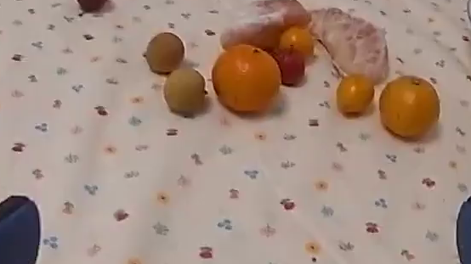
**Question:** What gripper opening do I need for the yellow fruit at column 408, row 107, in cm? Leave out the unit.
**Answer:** 3.8

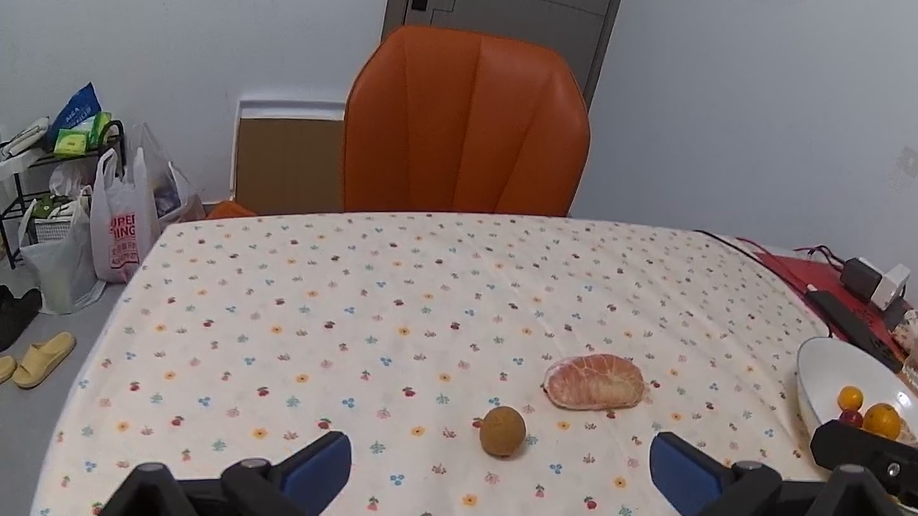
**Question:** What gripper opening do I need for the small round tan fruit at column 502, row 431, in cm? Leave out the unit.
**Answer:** 2.7

